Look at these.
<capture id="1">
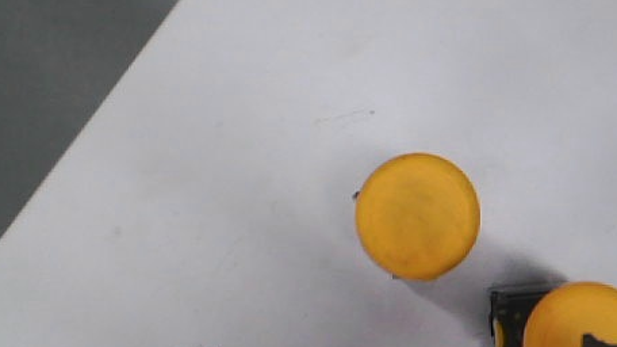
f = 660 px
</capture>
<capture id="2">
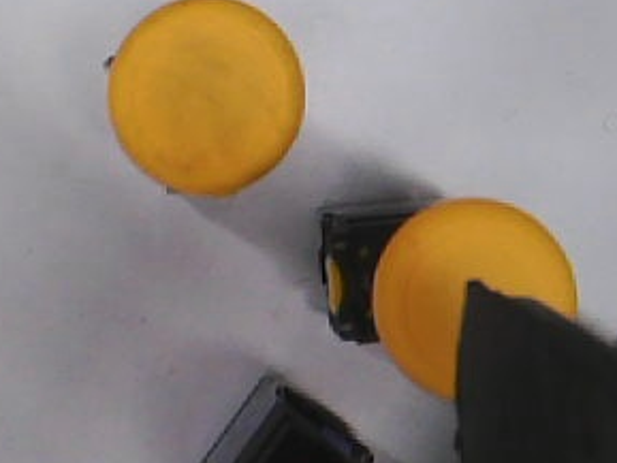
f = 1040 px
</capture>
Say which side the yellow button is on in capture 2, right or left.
left

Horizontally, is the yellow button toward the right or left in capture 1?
right

